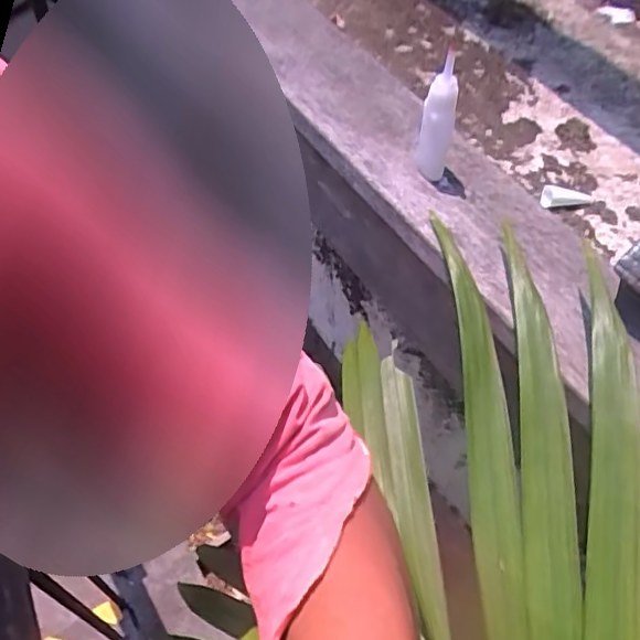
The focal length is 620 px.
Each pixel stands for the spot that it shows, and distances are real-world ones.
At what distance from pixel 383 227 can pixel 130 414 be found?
0.199 metres

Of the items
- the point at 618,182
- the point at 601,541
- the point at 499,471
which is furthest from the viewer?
the point at 618,182

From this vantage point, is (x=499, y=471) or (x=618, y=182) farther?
(x=618, y=182)

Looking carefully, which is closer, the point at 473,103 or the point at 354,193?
the point at 354,193

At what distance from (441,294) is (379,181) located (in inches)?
3.28

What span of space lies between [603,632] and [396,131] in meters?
0.321

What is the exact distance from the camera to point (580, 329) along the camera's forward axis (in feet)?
1.103

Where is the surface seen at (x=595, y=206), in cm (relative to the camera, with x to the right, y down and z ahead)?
(19.9, -8.2, 45.1)

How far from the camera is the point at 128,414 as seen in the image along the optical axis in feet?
1.222

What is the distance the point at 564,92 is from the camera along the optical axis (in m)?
0.524

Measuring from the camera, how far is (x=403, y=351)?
1.740 ft

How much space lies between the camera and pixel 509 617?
0.309m

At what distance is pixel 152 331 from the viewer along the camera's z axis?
0.350 meters

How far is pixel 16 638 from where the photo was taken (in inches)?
14.82

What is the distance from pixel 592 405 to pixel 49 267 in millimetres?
302

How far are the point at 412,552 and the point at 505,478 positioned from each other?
78mm

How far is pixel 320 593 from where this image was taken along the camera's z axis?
0.303m

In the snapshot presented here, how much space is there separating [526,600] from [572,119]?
374 mm

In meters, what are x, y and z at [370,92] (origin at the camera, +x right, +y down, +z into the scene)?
(0.038, -0.172, 0.472)

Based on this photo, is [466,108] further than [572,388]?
Yes

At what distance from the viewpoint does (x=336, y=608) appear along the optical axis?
298mm

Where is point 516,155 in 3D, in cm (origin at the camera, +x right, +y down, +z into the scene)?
(15.3, -12.8, 48.6)

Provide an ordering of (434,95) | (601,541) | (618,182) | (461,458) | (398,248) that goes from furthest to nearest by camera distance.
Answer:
(461,458)
(618,182)
(398,248)
(434,95)
(601,541)
